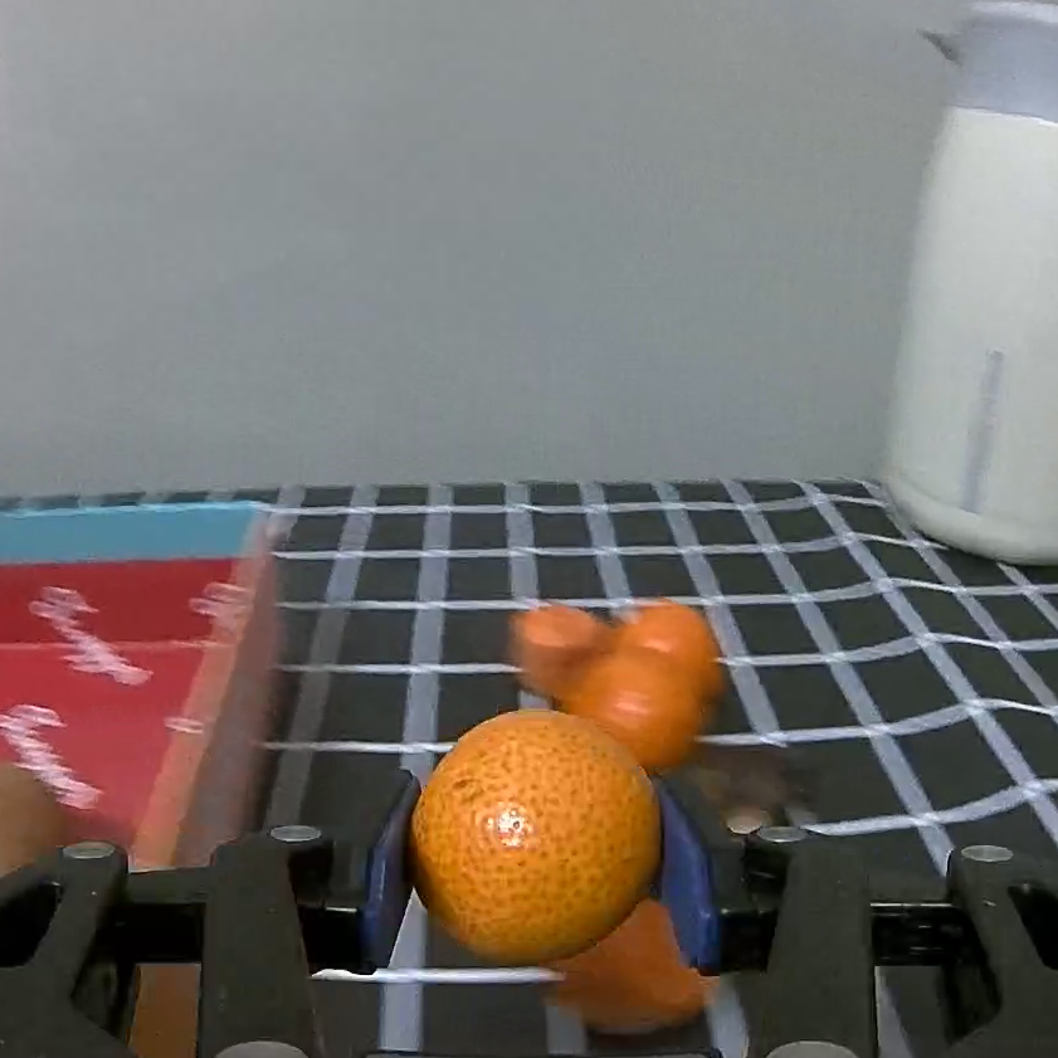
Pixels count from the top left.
Query: check: width of the orange seen at (535, 825) < 0.8 in?
Result: No.
Query: How far from the camera would you say the orange seen at (535, 825) is, in inches? Leave out the unit.
Result: 4.6
